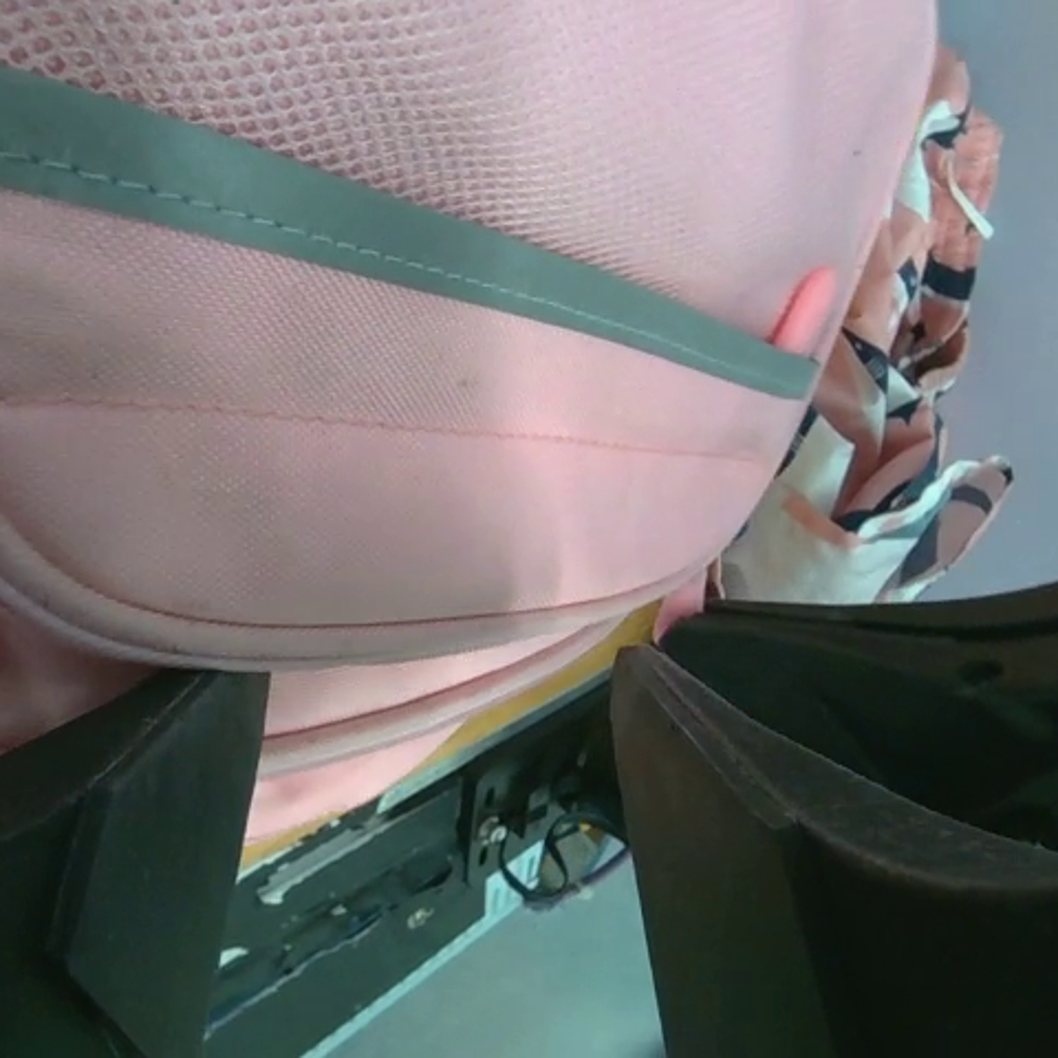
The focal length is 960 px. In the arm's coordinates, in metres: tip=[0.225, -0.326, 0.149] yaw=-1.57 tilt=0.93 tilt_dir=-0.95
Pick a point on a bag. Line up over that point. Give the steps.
Bag: at (93, 340)
Going straight down, the gripper lands at: (433, 656)
Error right in the image ~ -0.051 m
Error up in the image ~ 0.055 m
Image right, in the arm's axes = (cos(yaw), sin(yaw)) = (cos(-1.57), sin(-1.57)) = (0.001, -1.000)
Image up, in the arm's axes = (-sin(yaw), cos(yaw)) = (1.000, 0.001)
Move = error right * image right + error up * image up = -0.051 * (0.001, -1.000) + 0.055 * (1.000, 0.001) = (0.055, 0.051) m
Target = tip + move = (0.225, -0.326) + (0.055, 0.051) = (0.280, -0.275) m
Length of the move = sqrt(0.055**2 + 0.051**2) = 0.075 m
Already lined up (within 0.02 m)? 0.075 >= 0.02, so no
